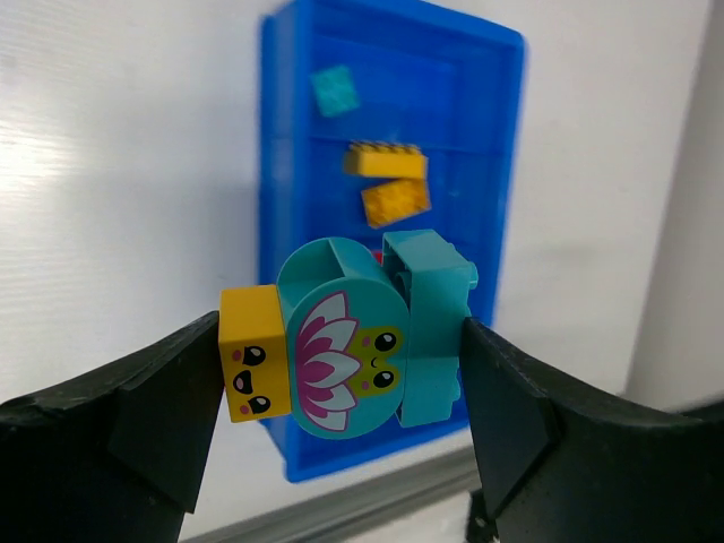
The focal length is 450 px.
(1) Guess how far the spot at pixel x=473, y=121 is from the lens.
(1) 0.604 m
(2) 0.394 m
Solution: (2) 0.394 m
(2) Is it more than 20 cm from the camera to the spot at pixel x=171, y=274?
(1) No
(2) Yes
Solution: (2) Yes
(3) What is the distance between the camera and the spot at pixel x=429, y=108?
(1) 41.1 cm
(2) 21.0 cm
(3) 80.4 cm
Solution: (1) 41.1 cm
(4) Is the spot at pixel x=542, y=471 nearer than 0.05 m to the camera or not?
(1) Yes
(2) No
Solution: (2) No
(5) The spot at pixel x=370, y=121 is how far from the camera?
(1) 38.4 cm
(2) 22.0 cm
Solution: (1) 38.4 cm
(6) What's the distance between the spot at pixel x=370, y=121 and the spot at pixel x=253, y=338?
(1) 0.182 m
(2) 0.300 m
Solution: (2) 0.300 m
